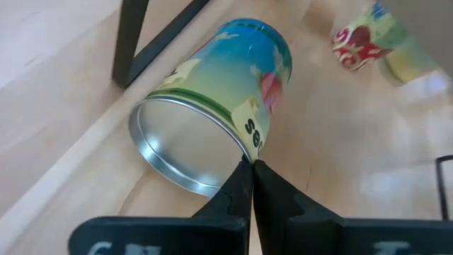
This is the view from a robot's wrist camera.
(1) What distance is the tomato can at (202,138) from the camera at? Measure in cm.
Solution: 14.9 cm
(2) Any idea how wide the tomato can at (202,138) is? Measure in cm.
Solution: 6.2 cm
